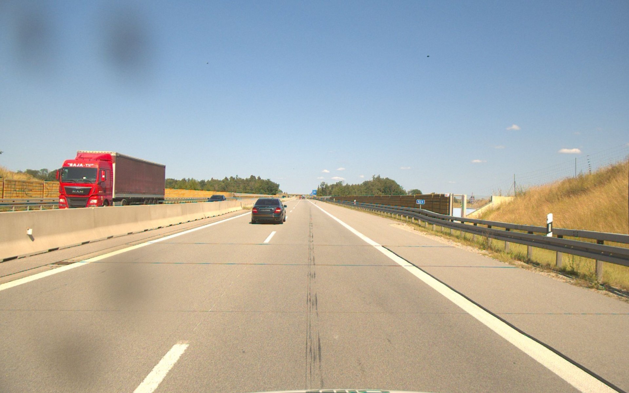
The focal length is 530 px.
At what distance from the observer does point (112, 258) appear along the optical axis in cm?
1251

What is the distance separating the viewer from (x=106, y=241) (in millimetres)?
16389

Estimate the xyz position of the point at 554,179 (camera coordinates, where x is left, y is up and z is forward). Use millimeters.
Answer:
(-14071, 800, 31737)

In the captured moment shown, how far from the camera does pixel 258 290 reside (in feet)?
27.8

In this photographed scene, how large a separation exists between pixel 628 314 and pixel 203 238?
13.8 meters

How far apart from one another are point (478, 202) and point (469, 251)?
20.1 meters

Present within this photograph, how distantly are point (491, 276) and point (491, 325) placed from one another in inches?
166

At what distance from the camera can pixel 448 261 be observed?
12720 mm

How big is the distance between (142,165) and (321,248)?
30.4m

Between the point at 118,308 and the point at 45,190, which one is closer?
the point at 118,308

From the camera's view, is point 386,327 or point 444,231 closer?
point 386,327

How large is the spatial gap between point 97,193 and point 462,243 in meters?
24.8

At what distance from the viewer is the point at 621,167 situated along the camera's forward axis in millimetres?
24942

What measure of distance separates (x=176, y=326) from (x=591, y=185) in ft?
77.2

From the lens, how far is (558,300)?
313 inches

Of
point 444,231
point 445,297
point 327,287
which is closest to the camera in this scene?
point 445,297

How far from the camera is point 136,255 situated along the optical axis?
43.0ft

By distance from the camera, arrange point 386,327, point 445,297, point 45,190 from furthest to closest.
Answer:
point 45,190, point 445,297, point 386,327

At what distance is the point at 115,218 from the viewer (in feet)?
60.1

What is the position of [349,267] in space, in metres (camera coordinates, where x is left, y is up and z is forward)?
(-0.64, -1.52, 11.45)

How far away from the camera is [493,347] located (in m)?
5.46

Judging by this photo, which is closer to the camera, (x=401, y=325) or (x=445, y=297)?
(x=401, y=325)

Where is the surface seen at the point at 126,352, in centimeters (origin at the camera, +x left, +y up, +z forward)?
(187, -147, 511)
